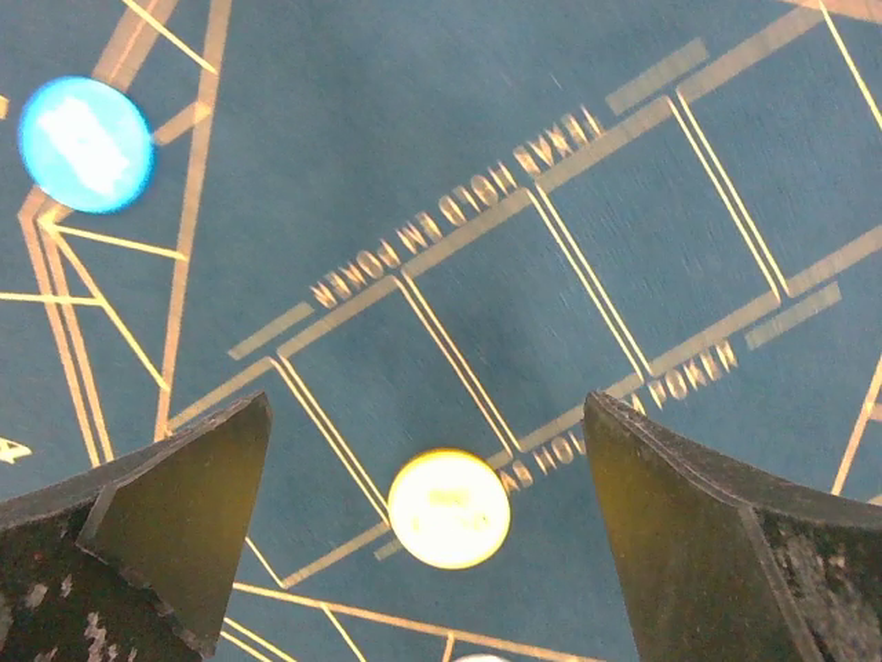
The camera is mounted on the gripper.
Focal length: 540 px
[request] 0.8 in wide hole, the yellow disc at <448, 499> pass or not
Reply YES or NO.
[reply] NO.
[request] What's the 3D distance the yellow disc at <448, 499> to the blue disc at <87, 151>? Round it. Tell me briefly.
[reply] About 8 in, straight-line.
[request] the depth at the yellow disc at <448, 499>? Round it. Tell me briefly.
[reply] Roughly 9 in from the viewpoint.
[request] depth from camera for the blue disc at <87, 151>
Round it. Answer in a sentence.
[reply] The blue disc at <87, 151> sits about 8 in away.
